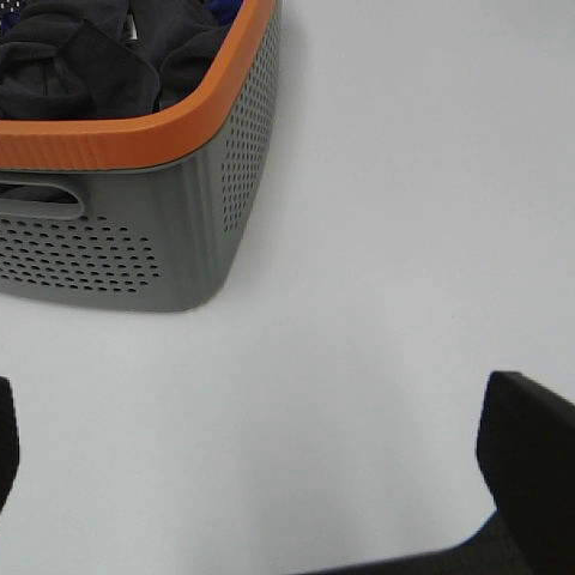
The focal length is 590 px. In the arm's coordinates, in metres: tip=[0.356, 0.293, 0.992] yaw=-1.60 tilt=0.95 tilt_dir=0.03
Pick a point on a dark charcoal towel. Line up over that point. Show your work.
Dark charcoal towel: at (77, 59)
Spot straight below the gripper: (272, 569)
Error right in the image ~ -0.142 m
Error up in the image ~ 0.348 m
Image right, in the arm's axes = (cos(yaw), sin(yaw)) = (cos(-1.60), sin(-1.60)) = (-0.029, -1.000)
Image up, in the arm's axes = (-sin(yaw), cos(yaw)) = (1.000, -0.029)
Move = error right * image right + error up * image up = -0.142 * (-0.029, -1.000) + 0.348 * (1.000, -0.029) = (0.352, 0.132) m
Goal = tip + move = (0.356, 0.293) + (0.352, 0.132) = (0.708, 0.425) m
Distance to move = sqrt(0.352**2 + 0.132**2) = 0.376 m
Lined up before the move (within 0.02 m)? 0.376 >= 0.02, so no
